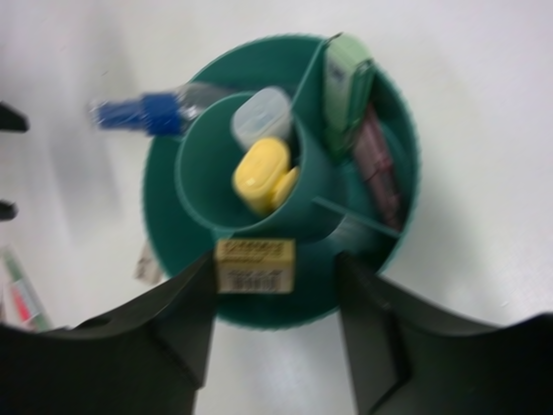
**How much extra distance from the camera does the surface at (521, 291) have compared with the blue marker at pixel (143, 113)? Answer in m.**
~0.032 m.

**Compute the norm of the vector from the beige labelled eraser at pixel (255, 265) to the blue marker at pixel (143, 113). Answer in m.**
~0.099 m.

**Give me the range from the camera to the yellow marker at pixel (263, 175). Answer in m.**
~0.120 m.

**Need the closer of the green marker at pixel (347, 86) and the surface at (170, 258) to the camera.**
The green marker at pixel (347, 86).

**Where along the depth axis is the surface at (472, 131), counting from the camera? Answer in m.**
~0.226 m.

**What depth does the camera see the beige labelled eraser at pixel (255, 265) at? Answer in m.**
~0.137 m.

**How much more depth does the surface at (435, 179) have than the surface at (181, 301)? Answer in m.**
~0.137 m.

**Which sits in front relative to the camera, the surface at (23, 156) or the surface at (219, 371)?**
The surface at (219, 371).

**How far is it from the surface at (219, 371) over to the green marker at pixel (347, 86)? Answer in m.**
~0.226 m.

